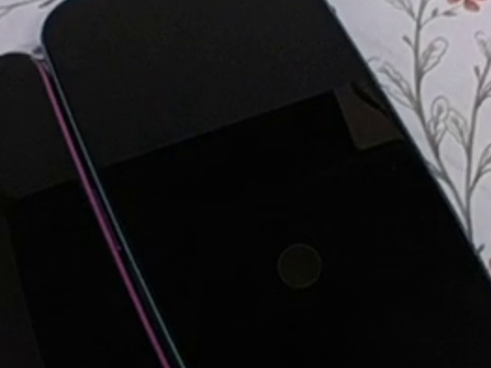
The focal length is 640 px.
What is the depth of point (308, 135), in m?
0.15
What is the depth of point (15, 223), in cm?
14.1
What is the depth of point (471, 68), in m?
0.16
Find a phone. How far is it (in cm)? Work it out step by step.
Pixel: (336, 320)
Opposite edges: (141, 292), (414, 144)
Span in pixels = √((414 − 141)² + (292 − 144)²) = 311 px
True span ≈ 7.1 cm
Depth = focal length × true span / span in pixels = 640 × 7.1 / 311 = 14.6 cm
